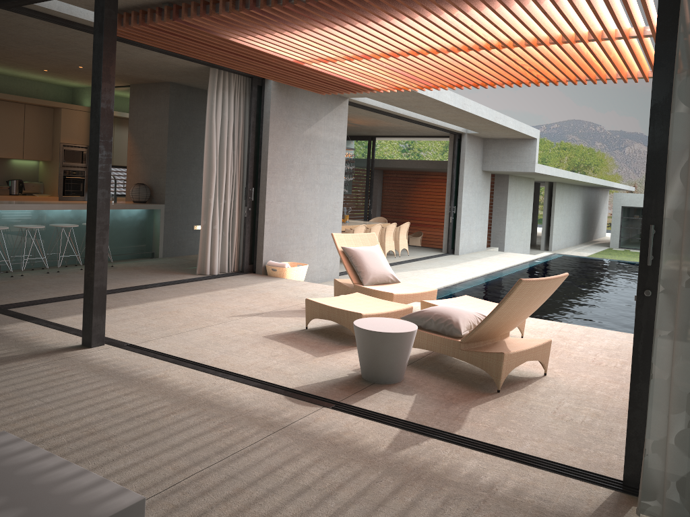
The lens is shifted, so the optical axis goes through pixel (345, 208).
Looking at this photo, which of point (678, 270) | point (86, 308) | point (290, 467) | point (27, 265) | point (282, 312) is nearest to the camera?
point (678, 270)

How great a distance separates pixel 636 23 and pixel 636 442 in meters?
3.23

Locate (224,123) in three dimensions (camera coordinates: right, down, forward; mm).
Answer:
(-1740, -1225, 8568)

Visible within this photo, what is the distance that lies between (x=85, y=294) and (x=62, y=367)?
694 millimetres

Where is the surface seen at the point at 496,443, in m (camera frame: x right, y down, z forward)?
(0.85, 1.32, 3.34)

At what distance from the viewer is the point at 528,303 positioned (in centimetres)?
441

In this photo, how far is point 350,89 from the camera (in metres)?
8.52

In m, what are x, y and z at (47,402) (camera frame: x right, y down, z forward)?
(-1.76, 1.15, 3.53)

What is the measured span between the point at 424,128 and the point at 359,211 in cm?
412

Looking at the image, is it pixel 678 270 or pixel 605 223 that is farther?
pixel 605 223

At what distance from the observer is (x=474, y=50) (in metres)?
5.76

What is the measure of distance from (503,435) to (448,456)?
1.72 ft

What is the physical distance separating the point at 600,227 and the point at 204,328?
35.6 m

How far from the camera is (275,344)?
5135 mm

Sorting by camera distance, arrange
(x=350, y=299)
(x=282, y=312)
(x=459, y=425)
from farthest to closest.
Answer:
(x=282, y=312) → (x=350, y=299) → (x=459, y=425)

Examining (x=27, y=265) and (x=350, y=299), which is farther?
(x=27, y=265)

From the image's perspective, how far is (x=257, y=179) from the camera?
9026mm

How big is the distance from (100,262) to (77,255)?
4.67 metres

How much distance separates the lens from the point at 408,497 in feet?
8.74

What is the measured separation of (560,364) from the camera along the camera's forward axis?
4.99 metres

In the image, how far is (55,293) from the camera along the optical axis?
667 centimetres

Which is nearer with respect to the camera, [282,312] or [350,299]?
[350,299]

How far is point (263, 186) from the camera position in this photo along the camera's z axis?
8.89 meters
